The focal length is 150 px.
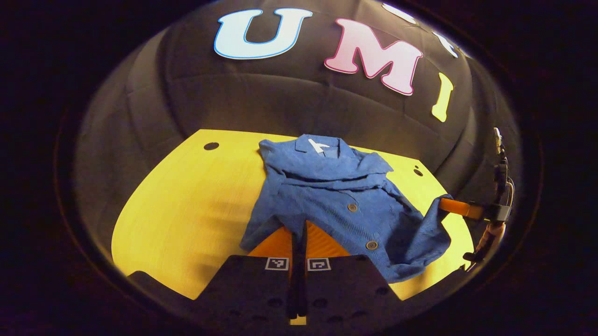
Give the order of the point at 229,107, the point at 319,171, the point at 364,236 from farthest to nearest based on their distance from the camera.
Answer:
the point at 229,107, the point at 319,171, the point at 364,236

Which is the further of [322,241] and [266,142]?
[266,142]

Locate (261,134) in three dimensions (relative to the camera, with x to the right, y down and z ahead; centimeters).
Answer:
(-14.6, -16.6, 56.0)

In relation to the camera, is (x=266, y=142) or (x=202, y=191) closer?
(x=202, y=191)

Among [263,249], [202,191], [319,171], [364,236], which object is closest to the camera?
[263,249]

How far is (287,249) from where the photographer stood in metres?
0.090

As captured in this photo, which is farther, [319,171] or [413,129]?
[413,129]

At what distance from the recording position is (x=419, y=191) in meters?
0.415

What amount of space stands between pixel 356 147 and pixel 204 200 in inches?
22.87

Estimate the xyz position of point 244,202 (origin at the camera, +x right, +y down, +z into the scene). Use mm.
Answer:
(-113, 74, 292)

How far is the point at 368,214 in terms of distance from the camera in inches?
11.46

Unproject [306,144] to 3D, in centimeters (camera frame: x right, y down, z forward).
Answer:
(2.9, -10.8, 51.8)

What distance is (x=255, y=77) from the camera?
15.31 inches

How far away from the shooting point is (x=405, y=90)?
0.375 meters

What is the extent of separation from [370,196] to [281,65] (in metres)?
0.512

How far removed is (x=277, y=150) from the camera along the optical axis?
0.387m

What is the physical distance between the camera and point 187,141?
0.458 m

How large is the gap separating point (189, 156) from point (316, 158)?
1.344 ft

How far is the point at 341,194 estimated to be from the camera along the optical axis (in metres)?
0.331

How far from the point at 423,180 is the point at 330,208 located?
1.697 ft

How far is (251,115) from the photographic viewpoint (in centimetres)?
50.3

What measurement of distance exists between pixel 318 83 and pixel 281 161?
328mm

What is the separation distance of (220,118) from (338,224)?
0.579m
